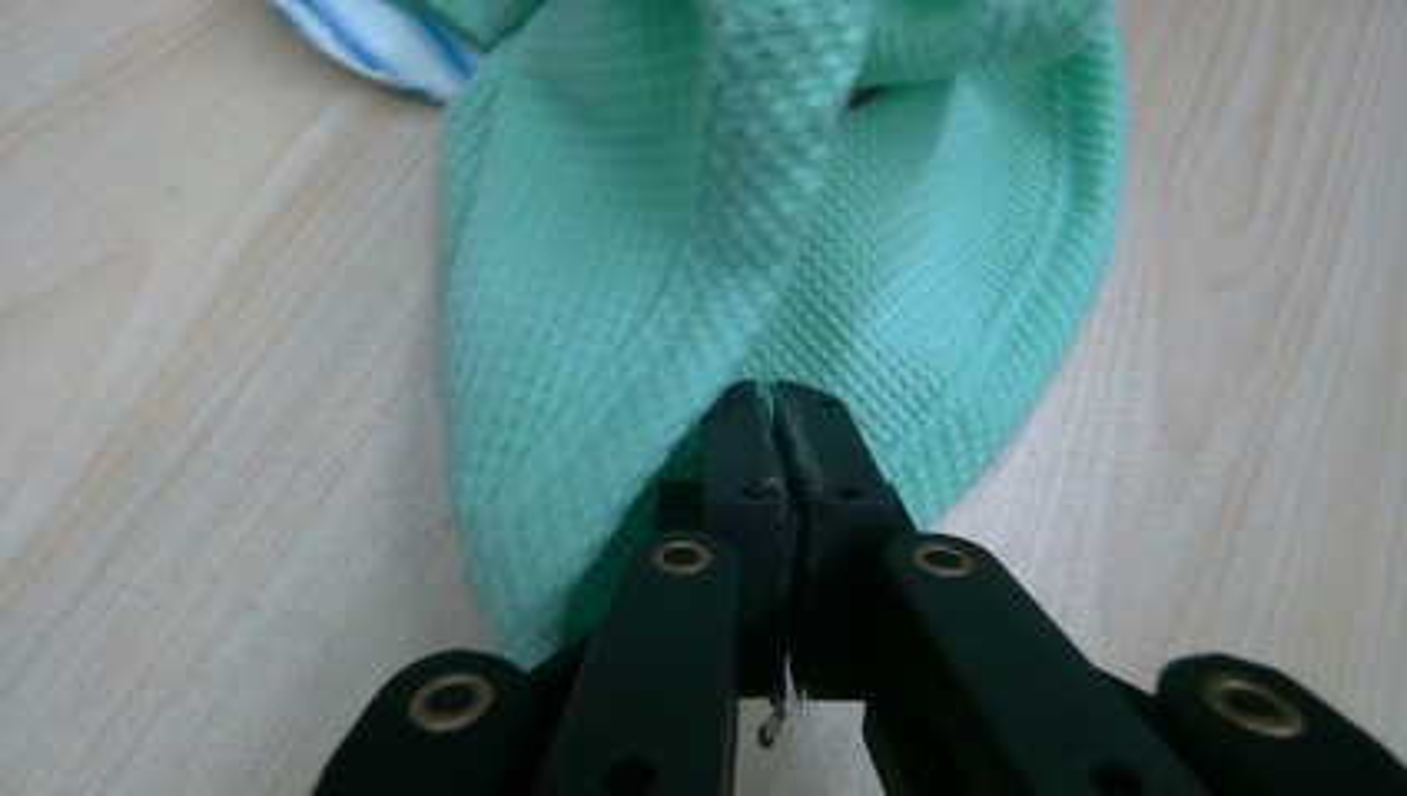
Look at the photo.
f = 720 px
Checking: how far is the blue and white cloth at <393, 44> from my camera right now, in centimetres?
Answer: approx. 13.0 cm
